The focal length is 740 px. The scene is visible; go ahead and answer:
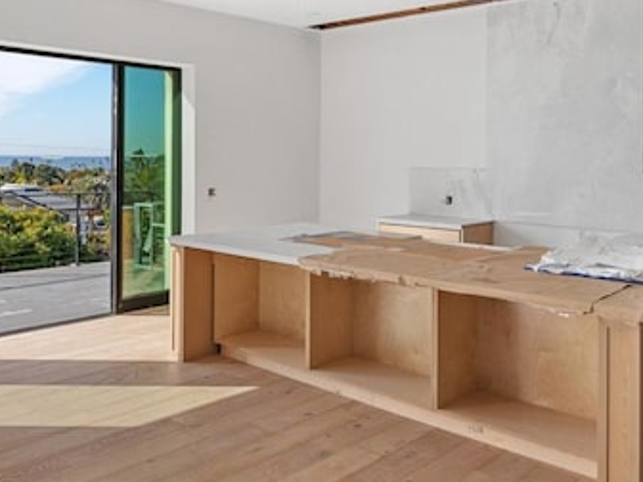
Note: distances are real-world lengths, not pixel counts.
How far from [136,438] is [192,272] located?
1.41 m

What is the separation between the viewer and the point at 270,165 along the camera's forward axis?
679cm

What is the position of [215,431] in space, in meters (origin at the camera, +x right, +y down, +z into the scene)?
(-0.49, 0.88, 3.33)

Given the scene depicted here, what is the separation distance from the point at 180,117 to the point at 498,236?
2764mm

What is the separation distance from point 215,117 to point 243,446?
3.73 m

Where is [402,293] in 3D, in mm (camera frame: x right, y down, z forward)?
(413, 278, 3942)

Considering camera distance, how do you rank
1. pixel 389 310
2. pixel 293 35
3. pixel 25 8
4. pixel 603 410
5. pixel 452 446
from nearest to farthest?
pixel 603 410, pixel 452 446, pixel 389 310, pixel 25 8, pixel 293 35

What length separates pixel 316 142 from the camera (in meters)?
7.25

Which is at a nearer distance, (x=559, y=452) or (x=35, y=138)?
(x=559, y=452)

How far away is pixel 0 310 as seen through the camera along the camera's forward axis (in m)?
5.95

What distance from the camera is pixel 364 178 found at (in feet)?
23.0

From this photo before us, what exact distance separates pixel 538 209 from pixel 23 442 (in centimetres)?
419

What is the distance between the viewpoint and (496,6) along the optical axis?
6.00 metres

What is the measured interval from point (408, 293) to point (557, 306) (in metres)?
1.25

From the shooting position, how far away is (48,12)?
16.3 ft

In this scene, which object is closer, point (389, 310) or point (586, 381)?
point (586, 381)

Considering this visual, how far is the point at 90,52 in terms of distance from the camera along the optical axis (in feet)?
17.3

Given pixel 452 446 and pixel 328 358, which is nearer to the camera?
pixel 452 446

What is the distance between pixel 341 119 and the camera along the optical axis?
23.4ft

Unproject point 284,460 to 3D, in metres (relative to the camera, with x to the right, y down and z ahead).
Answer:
(-0.16, 0.91, 3.03)

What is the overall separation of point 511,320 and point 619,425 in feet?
2.95

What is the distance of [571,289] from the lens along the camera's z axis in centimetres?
286

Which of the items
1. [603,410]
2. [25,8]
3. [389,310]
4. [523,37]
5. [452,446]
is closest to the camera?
[603,410]
